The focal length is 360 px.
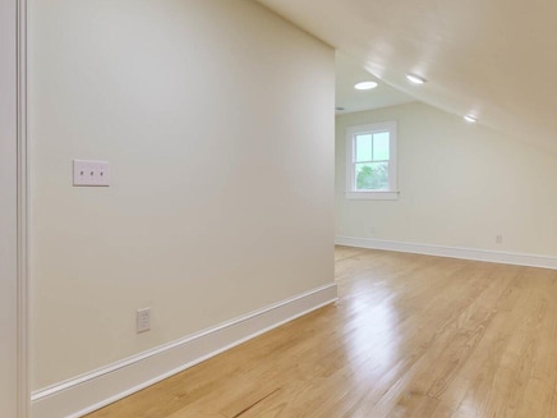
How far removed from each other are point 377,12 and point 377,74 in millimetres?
1968

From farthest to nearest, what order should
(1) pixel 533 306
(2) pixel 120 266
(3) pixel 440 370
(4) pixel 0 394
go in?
(1) pixel 533 306 > (3) pixel 440 370 > (2) pixel 120 266 > (4) pixel 0 394

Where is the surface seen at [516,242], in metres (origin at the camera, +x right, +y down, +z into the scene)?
(3.20, 0.44, 4.87)

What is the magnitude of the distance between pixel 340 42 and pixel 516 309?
2.62 meters

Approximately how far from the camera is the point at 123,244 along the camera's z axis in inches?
67.0

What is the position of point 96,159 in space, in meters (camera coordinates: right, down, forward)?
(-0.83, -0.23, 1.60)

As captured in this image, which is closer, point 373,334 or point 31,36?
point 31,36

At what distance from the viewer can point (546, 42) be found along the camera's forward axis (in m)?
1.08

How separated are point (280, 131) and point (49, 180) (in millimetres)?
1574

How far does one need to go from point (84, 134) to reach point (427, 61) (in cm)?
185

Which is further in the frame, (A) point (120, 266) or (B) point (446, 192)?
(B) point (446, 192)

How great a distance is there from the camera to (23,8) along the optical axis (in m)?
1.34

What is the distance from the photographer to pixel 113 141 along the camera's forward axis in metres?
1.65

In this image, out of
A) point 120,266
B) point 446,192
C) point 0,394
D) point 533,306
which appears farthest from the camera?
point 446,192

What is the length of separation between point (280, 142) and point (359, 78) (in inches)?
82.9

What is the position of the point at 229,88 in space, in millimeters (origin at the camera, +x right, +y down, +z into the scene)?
(-308, -750, 2204)

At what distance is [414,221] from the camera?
18.9 ft

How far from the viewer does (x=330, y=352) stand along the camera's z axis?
222cm

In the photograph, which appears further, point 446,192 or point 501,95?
point 446,192

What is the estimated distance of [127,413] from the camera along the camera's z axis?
158cm

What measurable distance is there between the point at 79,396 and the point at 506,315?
2997mm

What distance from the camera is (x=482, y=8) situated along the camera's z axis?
1056 mm

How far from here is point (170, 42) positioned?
6.10 ft
